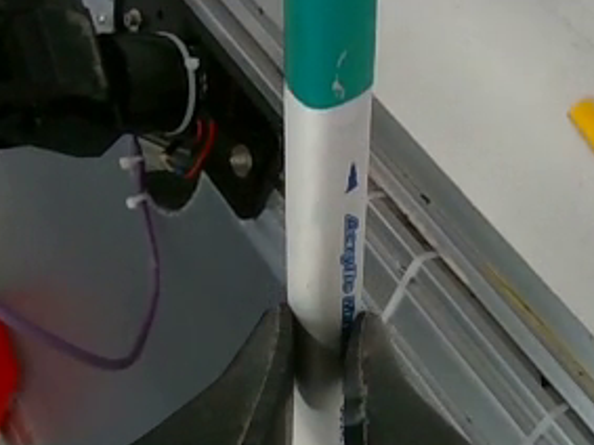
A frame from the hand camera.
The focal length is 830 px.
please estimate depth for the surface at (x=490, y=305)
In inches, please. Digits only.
15.5
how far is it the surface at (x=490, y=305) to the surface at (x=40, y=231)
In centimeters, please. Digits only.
50.2
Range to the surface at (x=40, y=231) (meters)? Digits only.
0.773
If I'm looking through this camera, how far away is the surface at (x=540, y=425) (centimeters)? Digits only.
37.3
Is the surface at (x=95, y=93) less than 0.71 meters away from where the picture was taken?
yes
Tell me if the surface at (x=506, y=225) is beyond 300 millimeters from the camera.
yes
